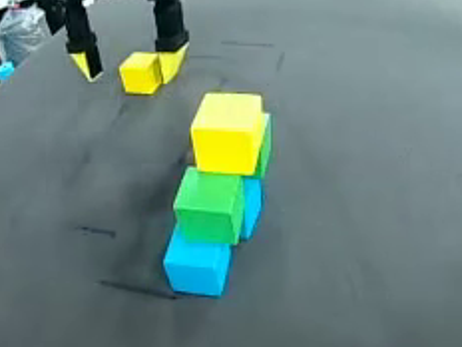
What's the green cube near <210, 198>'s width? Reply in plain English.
Edge to edge, the green cube near <210, 198> spans 1.3 inches.
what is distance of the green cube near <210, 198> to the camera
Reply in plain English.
The camera is separated from the green cube near <210, 198> by 8.1 inches.
